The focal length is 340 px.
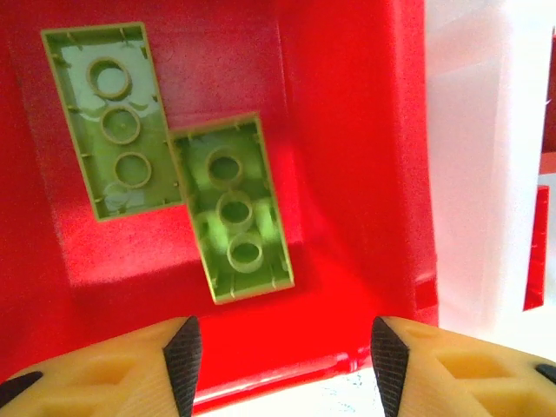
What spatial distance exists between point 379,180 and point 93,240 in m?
0.110

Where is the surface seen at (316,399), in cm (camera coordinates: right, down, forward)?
(1.9, 10.0, 17.7)

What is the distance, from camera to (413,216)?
0.267ft

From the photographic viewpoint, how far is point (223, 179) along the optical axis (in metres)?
0.122

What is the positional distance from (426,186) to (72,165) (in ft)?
0.401

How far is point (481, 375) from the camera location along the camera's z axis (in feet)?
0.227

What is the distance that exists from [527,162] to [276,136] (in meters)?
0.088

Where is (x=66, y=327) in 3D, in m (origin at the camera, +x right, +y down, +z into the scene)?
(-0.078, 0.043, 0.122)

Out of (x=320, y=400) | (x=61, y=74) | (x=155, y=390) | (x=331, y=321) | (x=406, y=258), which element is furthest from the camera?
(x=320, y=400)

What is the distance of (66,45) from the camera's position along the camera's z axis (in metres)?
0.109

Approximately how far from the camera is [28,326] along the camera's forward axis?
0.329ft

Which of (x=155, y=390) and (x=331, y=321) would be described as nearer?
(x=155, y=390)

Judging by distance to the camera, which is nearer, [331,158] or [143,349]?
[143,349]

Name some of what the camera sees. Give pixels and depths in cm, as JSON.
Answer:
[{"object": "red bin", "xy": [347, 174], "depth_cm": 10.6}]

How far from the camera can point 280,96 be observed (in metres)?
0.140

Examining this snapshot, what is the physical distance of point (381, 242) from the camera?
0.094 metres

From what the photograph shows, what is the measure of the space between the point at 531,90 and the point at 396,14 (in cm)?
4.2

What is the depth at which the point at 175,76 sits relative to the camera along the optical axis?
130 mm
